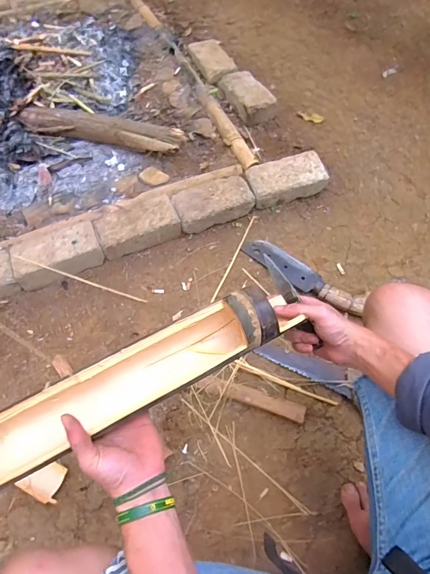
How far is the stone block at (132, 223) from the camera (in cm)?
98.8
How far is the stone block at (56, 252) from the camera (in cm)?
95.2
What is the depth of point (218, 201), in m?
0.99
